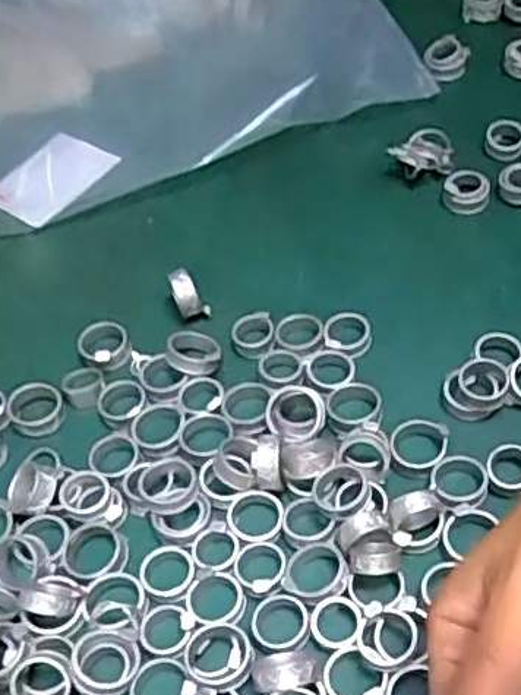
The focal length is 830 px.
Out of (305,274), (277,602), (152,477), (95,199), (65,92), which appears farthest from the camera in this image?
(65,92)

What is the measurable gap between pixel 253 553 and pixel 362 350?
0.124m

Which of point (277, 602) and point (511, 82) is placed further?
point (511, 82)

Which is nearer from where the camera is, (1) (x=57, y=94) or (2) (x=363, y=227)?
(2) (x=363, y=227)

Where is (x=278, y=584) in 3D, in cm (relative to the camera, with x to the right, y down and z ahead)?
(0.8, 10.4, 35.2)

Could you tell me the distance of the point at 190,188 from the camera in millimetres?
532

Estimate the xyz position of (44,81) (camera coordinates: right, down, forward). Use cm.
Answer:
(-13.7, -16.8, 60.6)

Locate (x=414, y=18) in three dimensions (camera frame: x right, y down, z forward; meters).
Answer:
(0.109, -0.221, 0.610)

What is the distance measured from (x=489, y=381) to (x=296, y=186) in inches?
7.26

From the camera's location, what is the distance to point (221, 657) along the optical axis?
13.53 inches

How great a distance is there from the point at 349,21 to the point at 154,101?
0.461ft

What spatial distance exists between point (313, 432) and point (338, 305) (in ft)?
0.274

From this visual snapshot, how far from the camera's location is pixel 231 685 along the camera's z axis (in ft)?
1.056

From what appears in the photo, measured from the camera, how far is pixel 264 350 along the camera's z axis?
446 millimetres

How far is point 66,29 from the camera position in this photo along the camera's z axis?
0.625 m

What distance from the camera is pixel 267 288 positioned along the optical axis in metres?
0.470

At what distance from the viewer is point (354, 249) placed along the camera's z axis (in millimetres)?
482

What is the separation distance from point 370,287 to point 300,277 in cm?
3.9

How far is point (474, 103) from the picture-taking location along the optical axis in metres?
0.547

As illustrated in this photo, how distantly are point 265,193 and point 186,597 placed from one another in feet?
0.848

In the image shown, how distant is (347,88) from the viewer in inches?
21.98

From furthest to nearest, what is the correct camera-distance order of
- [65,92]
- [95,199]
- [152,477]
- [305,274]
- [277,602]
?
[65,92] > [95,199] > [305,274] > [152,477] > [277,602]

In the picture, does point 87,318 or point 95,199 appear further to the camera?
point 95,199
